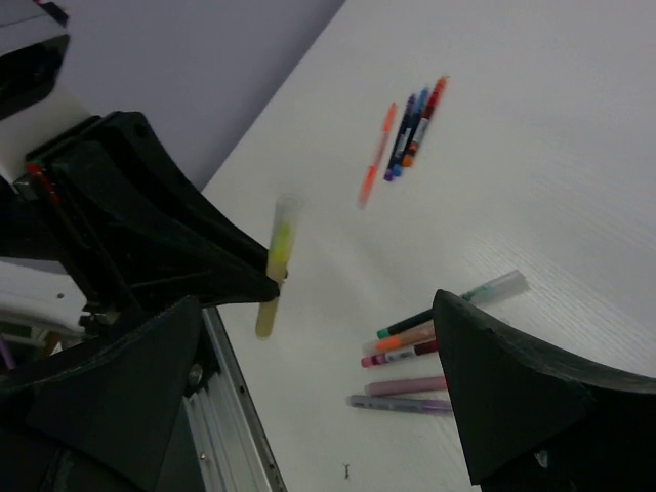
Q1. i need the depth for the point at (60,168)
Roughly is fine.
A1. 7 in

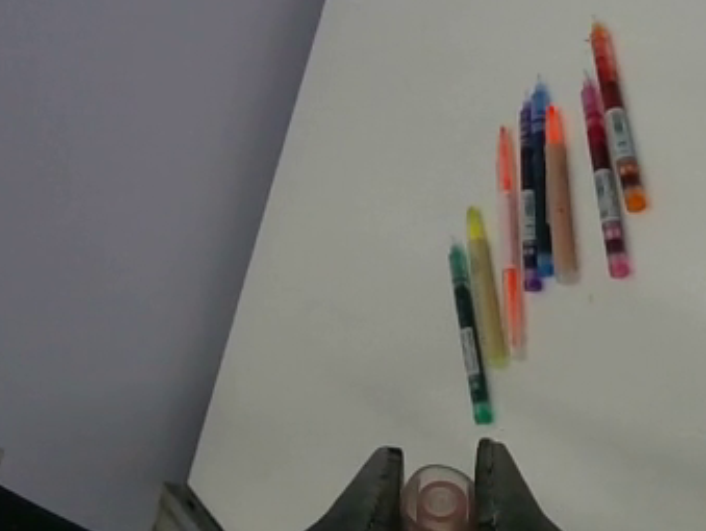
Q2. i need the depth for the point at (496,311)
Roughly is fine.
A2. 19 in

